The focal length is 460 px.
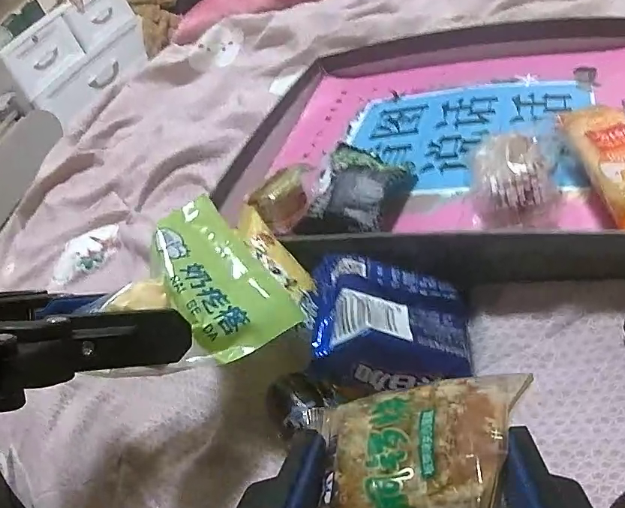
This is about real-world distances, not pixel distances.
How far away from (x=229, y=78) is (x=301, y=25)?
104 millimetres

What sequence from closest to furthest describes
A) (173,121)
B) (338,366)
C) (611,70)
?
(338,366)
(611,70)
(173,121)

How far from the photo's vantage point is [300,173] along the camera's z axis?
0.280 m

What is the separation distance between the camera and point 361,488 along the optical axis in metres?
0.097

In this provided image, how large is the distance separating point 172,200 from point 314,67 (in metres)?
0.170

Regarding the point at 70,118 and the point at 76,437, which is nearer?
the point at 76,437

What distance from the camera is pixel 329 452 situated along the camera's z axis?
0.113 metres

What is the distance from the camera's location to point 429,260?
19.7 cm

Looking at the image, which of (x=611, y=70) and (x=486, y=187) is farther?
(x=611, y=70)

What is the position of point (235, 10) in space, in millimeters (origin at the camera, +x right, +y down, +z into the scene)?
(-153, -422, 718)

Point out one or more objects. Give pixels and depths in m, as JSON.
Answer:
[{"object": "rice cake", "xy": [420, 458], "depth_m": 0.096}, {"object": "blue pack", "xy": [389, 322], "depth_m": 0.161}]

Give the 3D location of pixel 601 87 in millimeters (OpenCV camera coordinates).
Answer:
(181, -119, 248)

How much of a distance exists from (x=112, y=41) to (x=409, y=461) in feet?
5.811

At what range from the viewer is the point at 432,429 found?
0.101 meters

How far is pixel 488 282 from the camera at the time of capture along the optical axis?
0.638ft

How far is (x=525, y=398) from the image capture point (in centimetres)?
15.3

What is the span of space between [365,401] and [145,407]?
17.2 cm

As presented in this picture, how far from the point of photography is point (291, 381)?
190 mm
